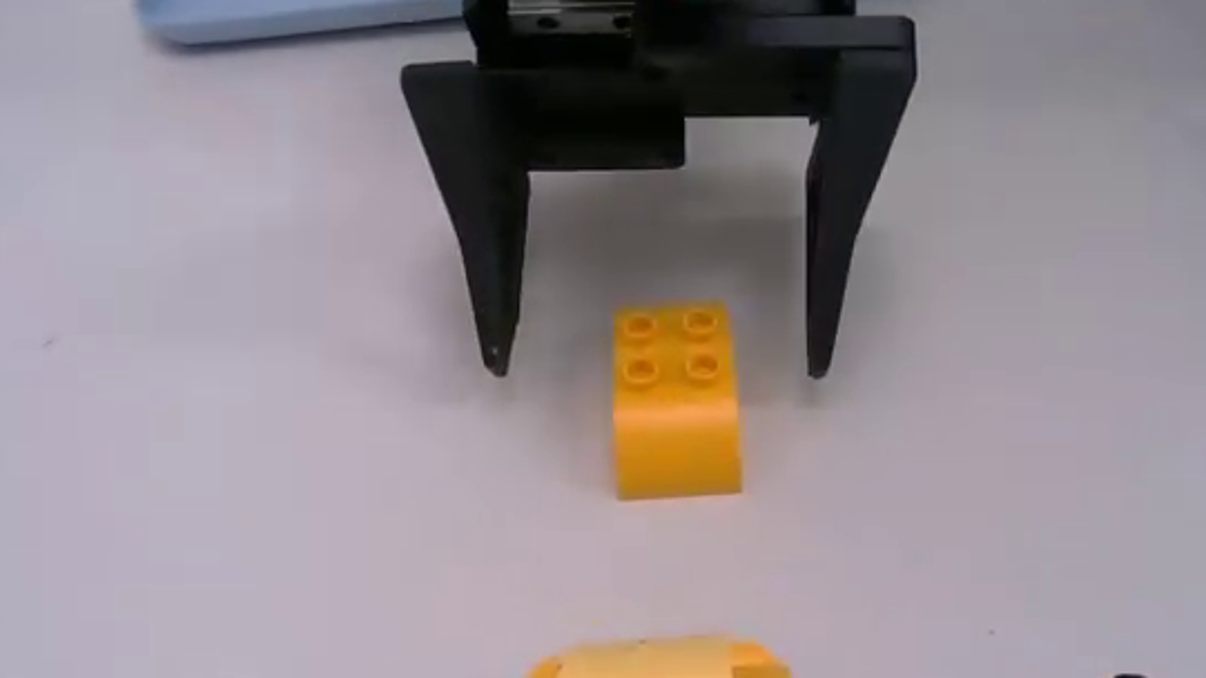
1. What's the physical length of the yellow studded block at x=676, y=382 (cm)? Use a full sentence.
A ruler laid along the yellow studded block at x=676, y=382 would read about 5.1 centimetres.
2. will need to grip the yellow studded block at x=676, y=382, how wide is it
Measure in cm. Use a full sentence.
The real width of the yellow studded block at x=676, y=382 is roughly 3.0 centimetres.
